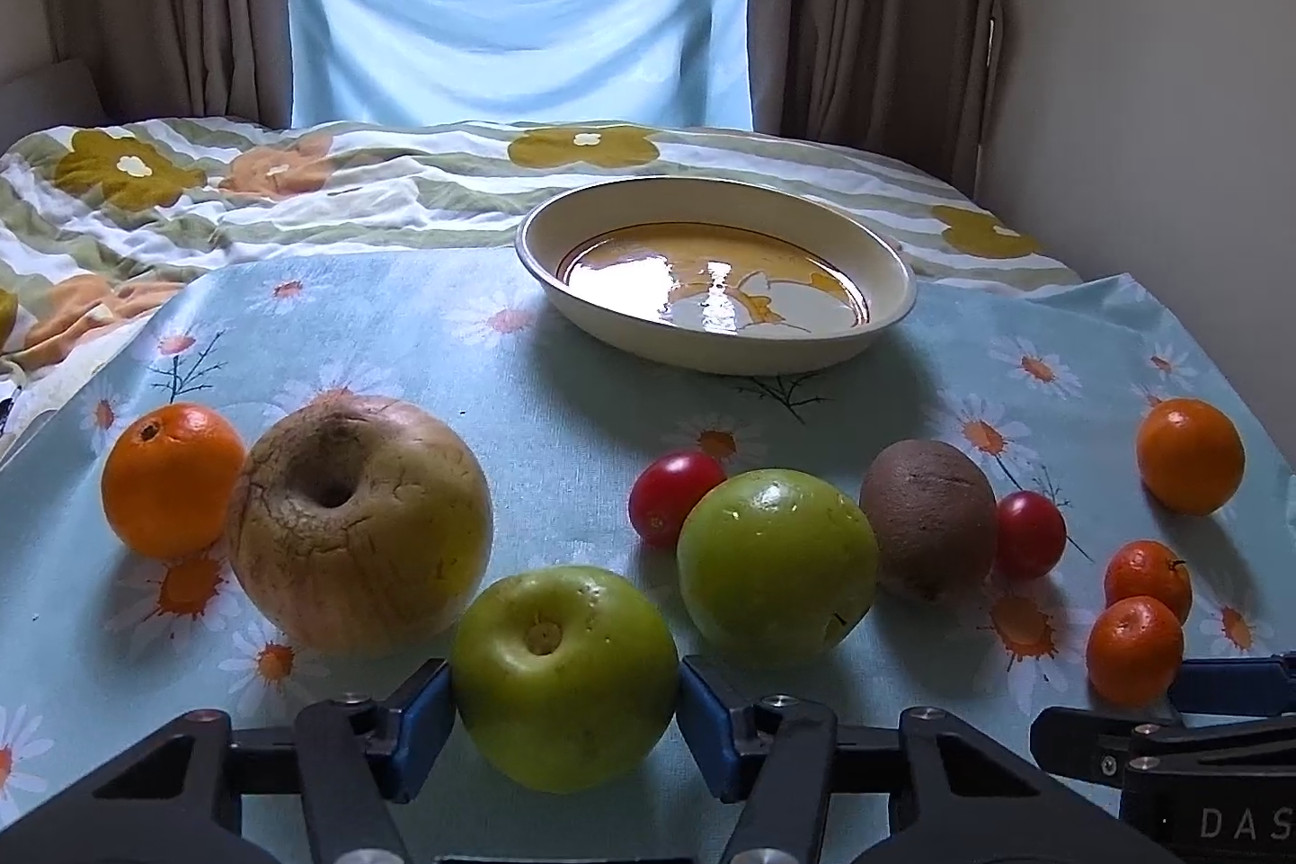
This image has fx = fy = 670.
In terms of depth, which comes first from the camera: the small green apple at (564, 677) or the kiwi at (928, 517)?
the small green apple
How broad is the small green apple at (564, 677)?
0.047 m
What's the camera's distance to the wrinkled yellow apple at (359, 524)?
0.150 m
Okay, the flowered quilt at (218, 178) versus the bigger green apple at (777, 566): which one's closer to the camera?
the bigger green apple
